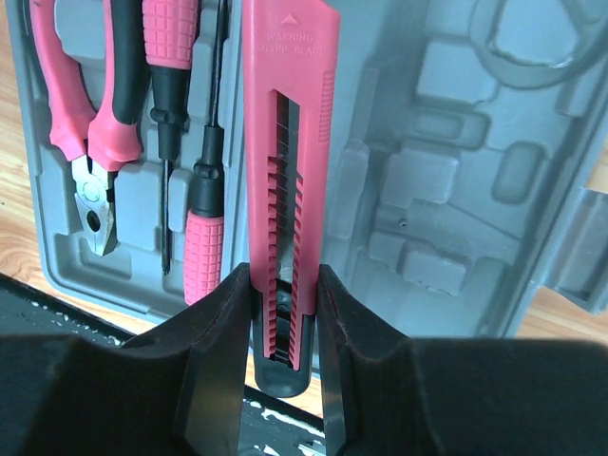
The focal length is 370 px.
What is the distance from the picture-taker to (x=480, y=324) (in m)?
0.173

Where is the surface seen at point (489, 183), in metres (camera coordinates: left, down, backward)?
(-0.077, -0.017, -0.150)

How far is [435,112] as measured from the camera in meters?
0.149

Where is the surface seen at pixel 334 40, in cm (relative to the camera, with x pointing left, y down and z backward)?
(-0.8, -4.3, -8.5)

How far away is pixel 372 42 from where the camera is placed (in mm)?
149

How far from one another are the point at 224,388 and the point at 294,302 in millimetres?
49

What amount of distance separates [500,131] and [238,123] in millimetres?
105

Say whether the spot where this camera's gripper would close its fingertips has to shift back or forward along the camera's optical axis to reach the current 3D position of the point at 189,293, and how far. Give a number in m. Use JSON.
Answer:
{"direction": "forward", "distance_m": 0.044}

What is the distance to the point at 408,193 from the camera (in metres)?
0.153

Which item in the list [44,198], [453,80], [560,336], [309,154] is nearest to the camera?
[309,154]

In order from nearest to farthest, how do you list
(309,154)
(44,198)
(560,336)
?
(309,154) < (560,336) < (44,198)

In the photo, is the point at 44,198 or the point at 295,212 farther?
the point at 44,198

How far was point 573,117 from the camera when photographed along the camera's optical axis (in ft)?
0.435

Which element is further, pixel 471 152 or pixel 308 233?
pixel 471 152

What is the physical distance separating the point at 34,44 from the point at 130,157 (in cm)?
6.8

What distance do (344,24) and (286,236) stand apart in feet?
0.307

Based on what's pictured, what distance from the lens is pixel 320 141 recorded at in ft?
0.318

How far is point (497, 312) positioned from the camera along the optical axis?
165 millimetres

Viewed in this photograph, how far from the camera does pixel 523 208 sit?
0.149 m

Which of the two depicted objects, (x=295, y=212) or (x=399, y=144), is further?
(x=399, y=144)

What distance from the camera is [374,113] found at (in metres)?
0.156

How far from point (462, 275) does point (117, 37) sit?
18.0cm

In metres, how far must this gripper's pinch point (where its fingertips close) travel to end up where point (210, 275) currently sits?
0.055

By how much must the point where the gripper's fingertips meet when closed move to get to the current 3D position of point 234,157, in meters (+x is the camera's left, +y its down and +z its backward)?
(0.023, -0.050, -0.014)

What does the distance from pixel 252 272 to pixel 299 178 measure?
3.8cm

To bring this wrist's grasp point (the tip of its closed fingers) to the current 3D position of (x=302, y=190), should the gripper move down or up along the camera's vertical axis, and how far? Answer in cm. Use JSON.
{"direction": "up", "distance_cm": 2.9}

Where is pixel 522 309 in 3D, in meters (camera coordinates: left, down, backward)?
(-0.091, 0.035, -0.151)
